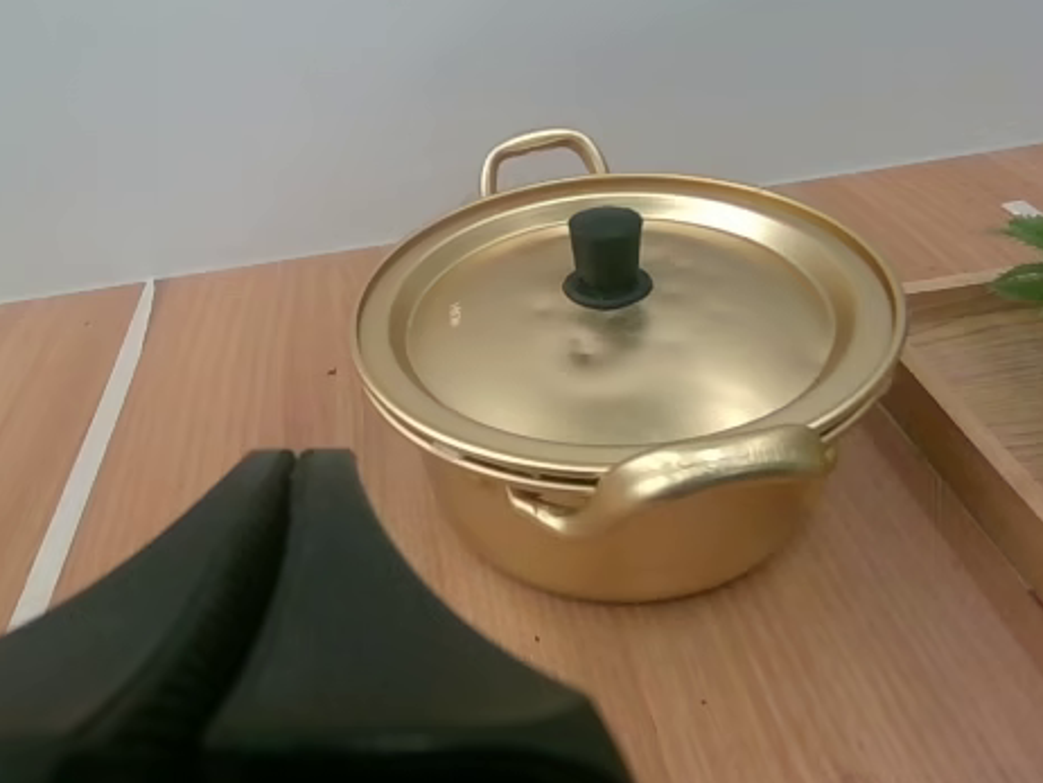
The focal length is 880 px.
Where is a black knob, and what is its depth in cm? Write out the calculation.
Location: (608, 258)
Endpoints: (607, 206), (607, 310)
Apparent size = 310 - 206 = 104 px
Real size: about 3.3 cm
Depth = focal length * real size / apparent size = 880 * 3.3 / 104 = 27.9 cm
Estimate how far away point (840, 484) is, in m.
0.303
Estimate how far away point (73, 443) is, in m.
0.391
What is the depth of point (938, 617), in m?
0.254
